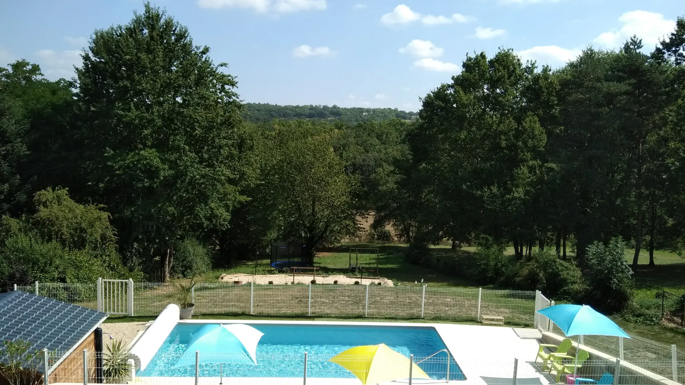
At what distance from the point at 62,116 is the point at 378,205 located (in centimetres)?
2521

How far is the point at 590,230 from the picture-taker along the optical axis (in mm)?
29625

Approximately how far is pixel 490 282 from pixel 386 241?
2804 cm

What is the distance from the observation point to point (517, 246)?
1283 inches

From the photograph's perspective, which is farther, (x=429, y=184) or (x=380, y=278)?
(x=429, y=184)

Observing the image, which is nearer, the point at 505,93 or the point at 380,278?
the point at 380,278

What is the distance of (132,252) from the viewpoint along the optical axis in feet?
86.3

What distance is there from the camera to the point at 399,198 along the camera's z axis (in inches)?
1628

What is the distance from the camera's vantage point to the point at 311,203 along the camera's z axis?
36.5m

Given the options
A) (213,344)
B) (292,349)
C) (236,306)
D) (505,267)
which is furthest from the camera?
(505,267)

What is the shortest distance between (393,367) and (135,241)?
1981 centimetres

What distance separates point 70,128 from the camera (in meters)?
29.9

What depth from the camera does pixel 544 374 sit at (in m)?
13.7

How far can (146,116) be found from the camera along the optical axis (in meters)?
24.6

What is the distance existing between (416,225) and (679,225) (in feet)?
57.2

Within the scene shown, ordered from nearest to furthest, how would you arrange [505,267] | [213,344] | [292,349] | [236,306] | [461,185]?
1. [213,344]
2. [292,349]
3. [236,306]
4. [505,267]
5. [461,185]

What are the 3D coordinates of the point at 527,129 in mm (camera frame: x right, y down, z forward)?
(10942, -3696, 30703)

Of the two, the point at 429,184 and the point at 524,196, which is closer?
the point at 524,196

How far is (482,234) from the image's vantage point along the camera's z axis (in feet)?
103

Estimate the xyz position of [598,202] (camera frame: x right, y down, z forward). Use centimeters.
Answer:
(1503, 58, 3050)

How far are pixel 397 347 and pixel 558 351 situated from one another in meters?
4.80

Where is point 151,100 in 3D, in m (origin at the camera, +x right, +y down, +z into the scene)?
(-9.43, -4.52, 25.61)

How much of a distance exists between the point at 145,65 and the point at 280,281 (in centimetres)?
1243
